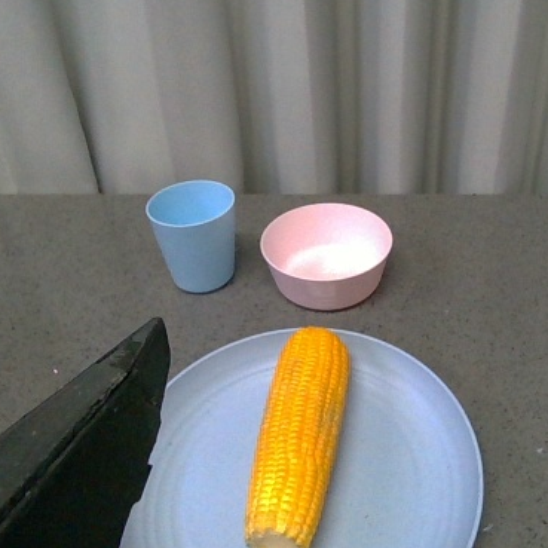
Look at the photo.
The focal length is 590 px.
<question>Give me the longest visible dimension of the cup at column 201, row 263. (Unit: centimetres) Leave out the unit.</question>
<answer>10.3</answer>
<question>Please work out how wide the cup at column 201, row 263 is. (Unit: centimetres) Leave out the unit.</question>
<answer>6.7</answer>
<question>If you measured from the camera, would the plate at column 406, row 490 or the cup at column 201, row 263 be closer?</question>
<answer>plate</answer>
